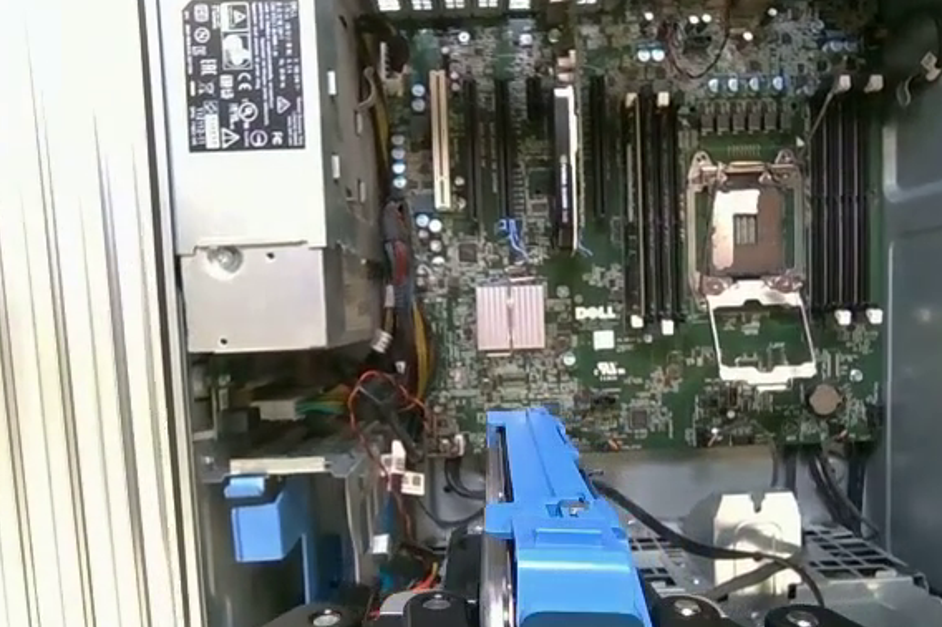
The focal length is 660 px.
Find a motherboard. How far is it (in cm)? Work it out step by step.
Position in the image: (639, 181)
Opposite edges: (412, 220), (880, 205)
Size in the image = √((880 - 412)² + (220 - 205)²) = 468 px
Actual size ≈ 31.1 cm
Depth = focal length · actual size / size in the image = 660 · 31.1 / 468 = 43.9 cm
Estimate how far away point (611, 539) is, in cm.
11.0
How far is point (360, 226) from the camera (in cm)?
36.5
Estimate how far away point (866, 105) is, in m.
0.42
